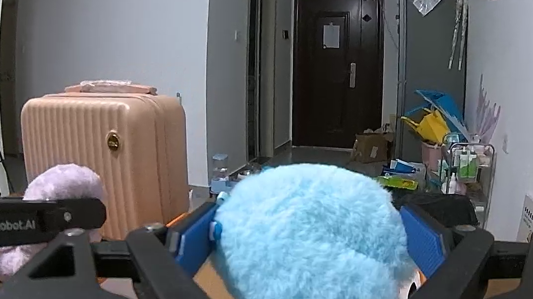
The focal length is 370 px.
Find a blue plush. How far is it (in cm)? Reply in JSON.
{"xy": [311, 237], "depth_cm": 11.0}
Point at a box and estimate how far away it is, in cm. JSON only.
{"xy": [372, 145], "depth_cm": 417.7}
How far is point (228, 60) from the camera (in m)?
3.101
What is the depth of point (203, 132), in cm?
281.2
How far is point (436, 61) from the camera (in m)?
2.799
